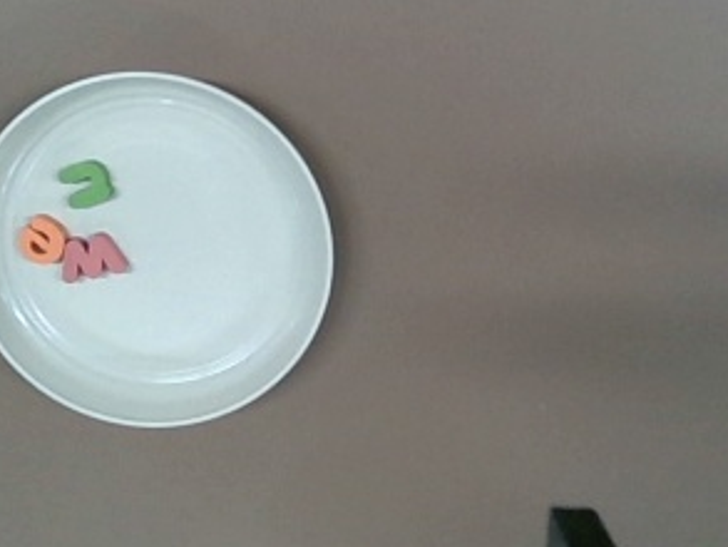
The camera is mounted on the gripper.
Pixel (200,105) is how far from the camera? Approx. 49.7 cm.
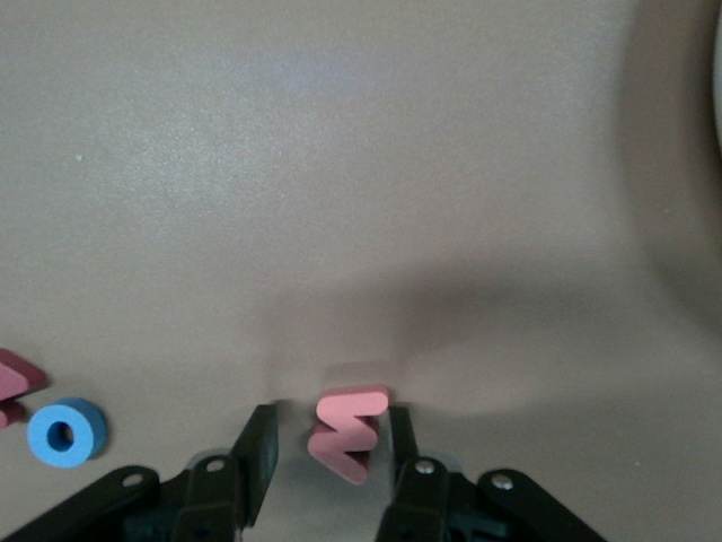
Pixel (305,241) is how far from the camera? Approx. 15.5 cm.
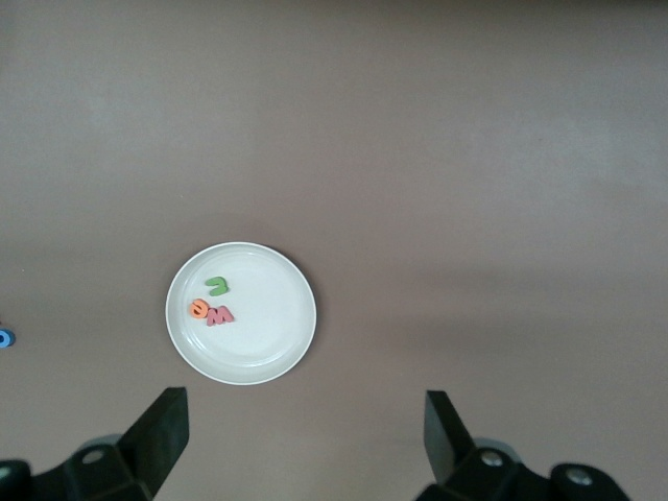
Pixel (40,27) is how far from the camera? Approx. 48.8 cm.
